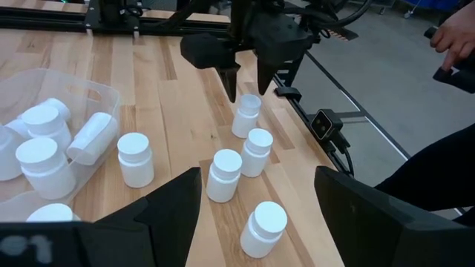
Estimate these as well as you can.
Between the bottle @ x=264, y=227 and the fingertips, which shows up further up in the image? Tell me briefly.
In the image, the fingertips appear further up.
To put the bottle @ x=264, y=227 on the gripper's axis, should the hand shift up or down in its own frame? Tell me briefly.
The gripper should go down.
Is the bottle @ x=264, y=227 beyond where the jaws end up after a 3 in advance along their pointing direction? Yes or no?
yes
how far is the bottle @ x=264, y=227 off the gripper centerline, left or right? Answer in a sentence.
Centering the tool tip on the bottle @ x=264, y=227 calls for a sideways translation of 1.5 cm right.
